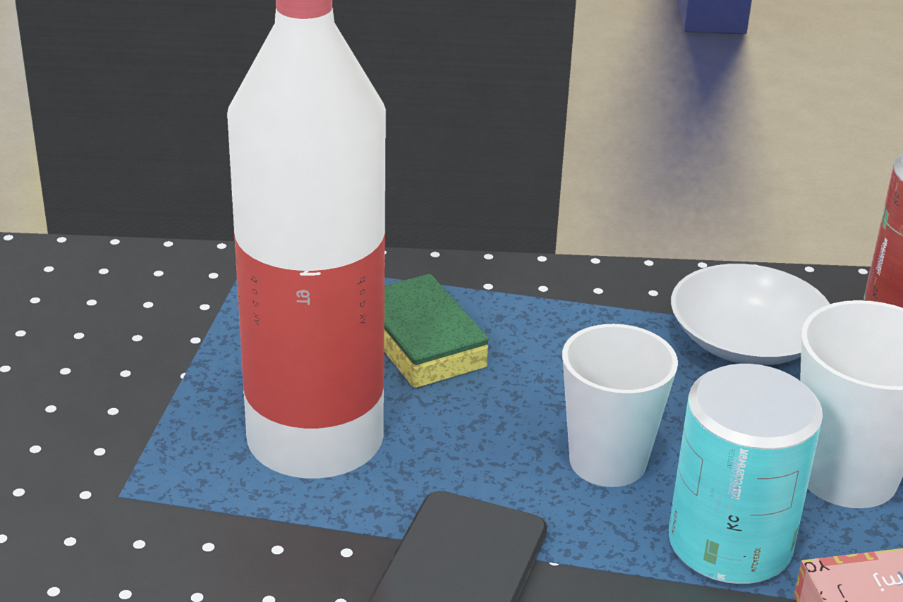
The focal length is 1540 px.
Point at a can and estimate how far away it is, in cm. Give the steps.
Location: (743, 472)
Opposite edges: (720, 581), (763, 366)
Size in pixels = sqrt((763 - 720)^2 + (581 - 366)^2) = 219 px
Real size ≈ 12.6 cm
Distance = focal length * real size / size in pixels = 1540 * 12.6 / 219 = 88.6 cm
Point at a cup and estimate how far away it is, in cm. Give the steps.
Location: (611, 415)
Opposite edges: (583, 478), (630, 326)
Size in pixels = sqrt((630 - 583)^2 + (478 - 326)^2) = 159 px
Real size ≈ 9.9 cm
Distance = focal length * real size / size in pixels = 1540 * 9.9 / 159 = 95.9 cm
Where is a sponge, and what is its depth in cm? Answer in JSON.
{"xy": [430, 333], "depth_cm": 104.2}
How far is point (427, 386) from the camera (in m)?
1.036
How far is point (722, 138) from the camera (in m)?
2.967
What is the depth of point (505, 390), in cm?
103.5
